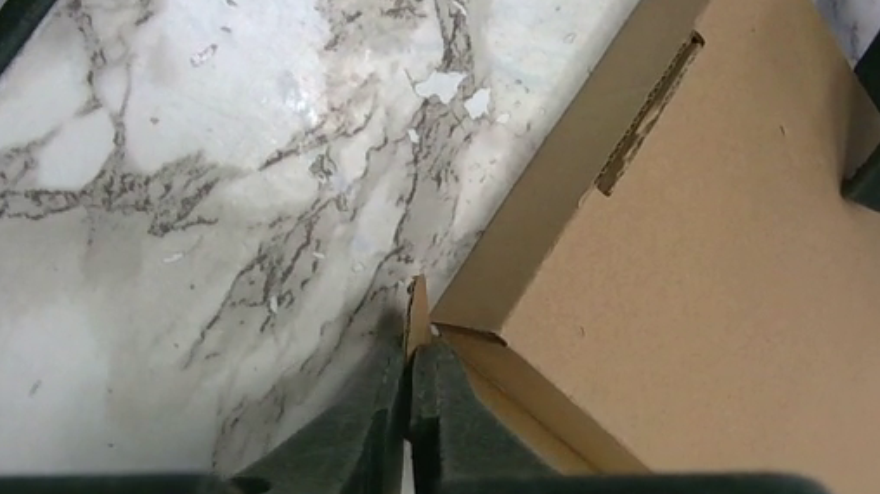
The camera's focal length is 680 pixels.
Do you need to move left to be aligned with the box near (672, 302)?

no

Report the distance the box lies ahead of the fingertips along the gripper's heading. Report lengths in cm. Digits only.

1.4

